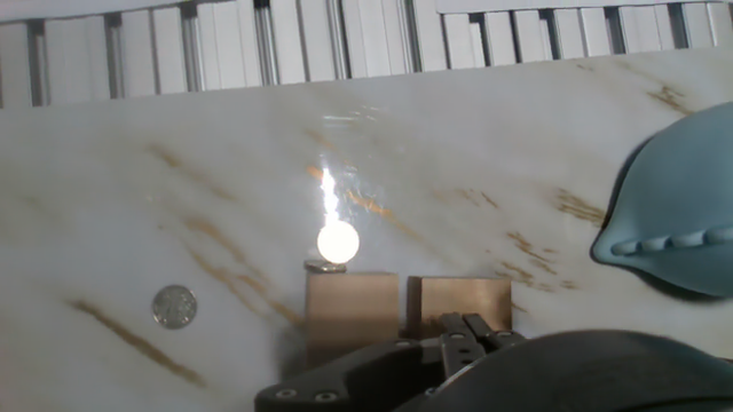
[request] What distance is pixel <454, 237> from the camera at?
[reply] around 32.1 centimetres
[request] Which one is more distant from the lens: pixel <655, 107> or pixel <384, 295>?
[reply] pixel <655, 107>
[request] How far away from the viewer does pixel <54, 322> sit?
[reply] around 29.4 centimetres
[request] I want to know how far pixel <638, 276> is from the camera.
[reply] around 32.9 centimetres
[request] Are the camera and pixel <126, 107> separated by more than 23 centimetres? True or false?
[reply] true
